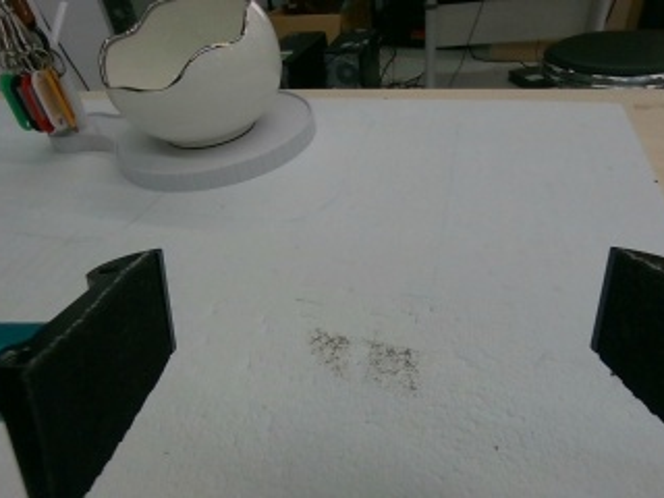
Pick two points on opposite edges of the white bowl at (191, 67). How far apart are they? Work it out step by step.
Real span ≈ 13.1 cm
Edge pixels: (102, 73), (279, 73)
Span in pixels = 279 − 102 = 177 px
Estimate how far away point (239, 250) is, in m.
0.267
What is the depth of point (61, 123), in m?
0.388
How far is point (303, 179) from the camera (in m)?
0.323
